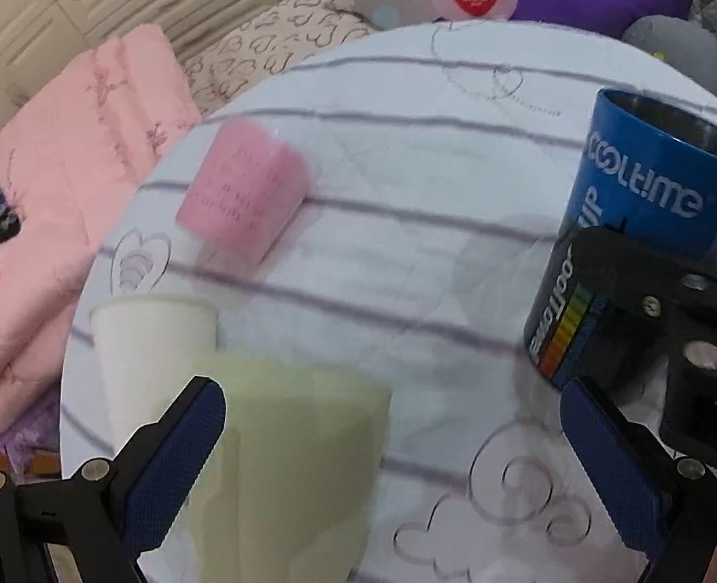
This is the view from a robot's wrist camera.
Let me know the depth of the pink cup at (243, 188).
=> 20.0 centimetres.
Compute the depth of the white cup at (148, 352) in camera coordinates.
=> Its depth is about 16.5 centimetres.
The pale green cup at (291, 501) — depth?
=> Its depth is about 12.7 centimetres.
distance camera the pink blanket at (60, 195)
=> I'd estimate 64.3 centimetres.
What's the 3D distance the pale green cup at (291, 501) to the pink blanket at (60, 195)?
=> Around 79.8 centimetres, point to point.
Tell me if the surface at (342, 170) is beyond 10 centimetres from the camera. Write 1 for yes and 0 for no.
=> 1
